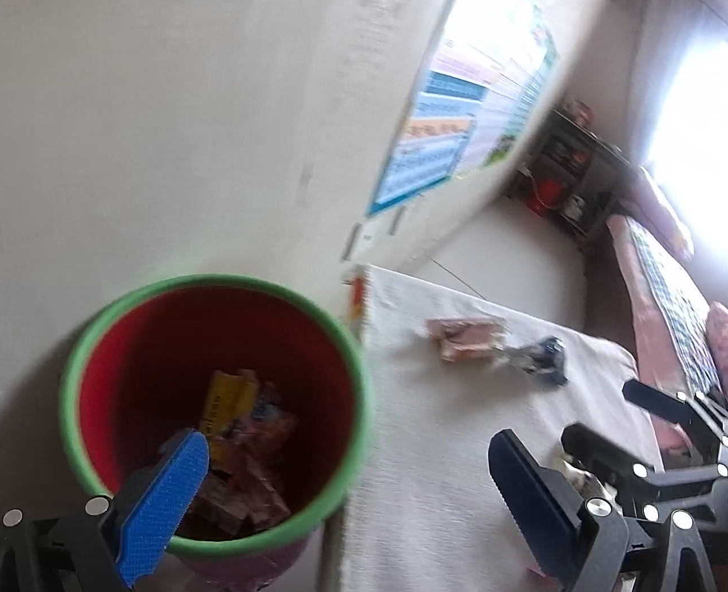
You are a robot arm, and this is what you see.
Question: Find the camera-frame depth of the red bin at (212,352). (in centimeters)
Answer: Roughly 36.9 centimeters.

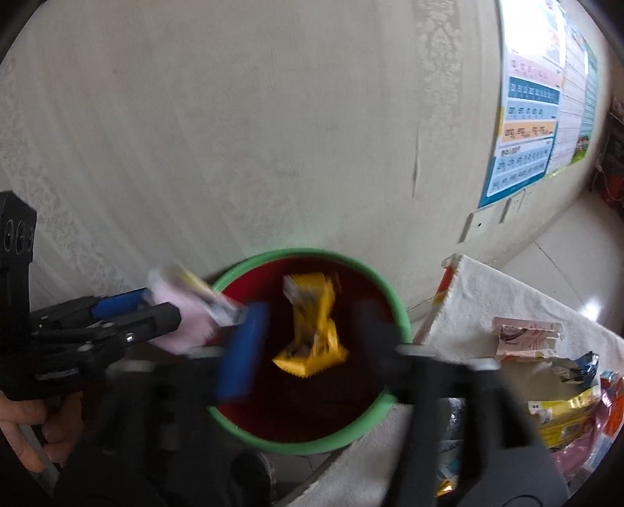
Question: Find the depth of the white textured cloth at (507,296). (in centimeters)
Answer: Roughly 23.1 centimeters.

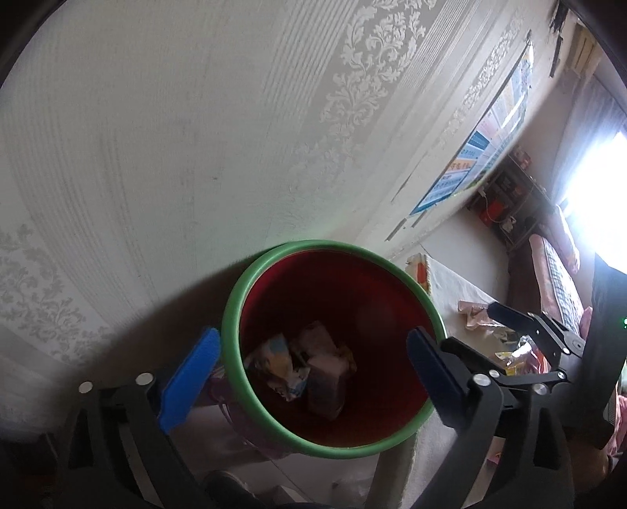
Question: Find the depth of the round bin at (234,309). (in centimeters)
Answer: Roughly 19.5 centimeters.

